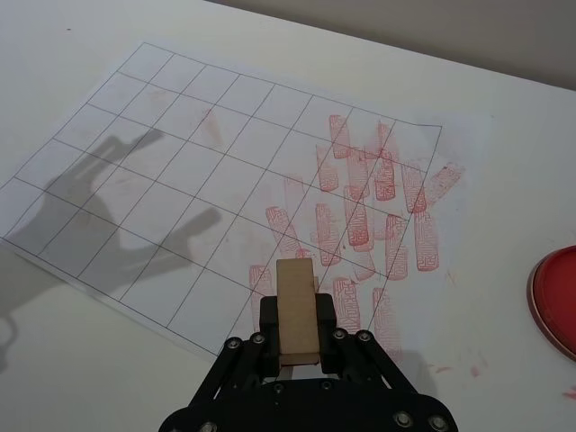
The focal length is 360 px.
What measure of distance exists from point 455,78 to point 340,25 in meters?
0.110

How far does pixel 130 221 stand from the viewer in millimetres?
242

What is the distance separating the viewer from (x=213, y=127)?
0.262 m

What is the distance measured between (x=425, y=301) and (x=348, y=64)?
0.604 feet

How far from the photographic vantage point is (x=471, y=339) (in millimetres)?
188

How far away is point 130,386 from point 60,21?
0.329 meters

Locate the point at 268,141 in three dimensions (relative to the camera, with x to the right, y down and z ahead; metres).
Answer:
(-0.014, -0.053, 0.251)

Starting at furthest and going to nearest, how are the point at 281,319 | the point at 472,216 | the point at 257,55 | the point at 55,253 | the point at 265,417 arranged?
the point at 257,55 > the point at 55,253 > the point at 472,216 > the point at 281,319 > the point at 265,417

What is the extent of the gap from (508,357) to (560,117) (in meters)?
0.159

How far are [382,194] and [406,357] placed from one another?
0.317 ft

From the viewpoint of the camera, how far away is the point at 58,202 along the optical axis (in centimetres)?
25.4

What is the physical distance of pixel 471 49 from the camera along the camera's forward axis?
0.266 meters

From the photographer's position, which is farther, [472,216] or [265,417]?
[472,216]

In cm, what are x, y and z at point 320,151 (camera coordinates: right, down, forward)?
(2.2, -4.4, 24.3)

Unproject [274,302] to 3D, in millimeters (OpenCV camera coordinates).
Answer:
(-6, 41, 165)

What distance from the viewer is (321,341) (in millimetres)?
152

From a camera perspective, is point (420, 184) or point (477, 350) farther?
point (420, 184)

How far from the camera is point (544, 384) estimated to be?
176 mm

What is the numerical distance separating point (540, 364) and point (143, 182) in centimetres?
26.2

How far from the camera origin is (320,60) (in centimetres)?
27.6

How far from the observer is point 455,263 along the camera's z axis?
0.203 m

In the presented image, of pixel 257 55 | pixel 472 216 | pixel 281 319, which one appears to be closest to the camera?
pixel 281 319

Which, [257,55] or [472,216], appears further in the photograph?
[257,55]
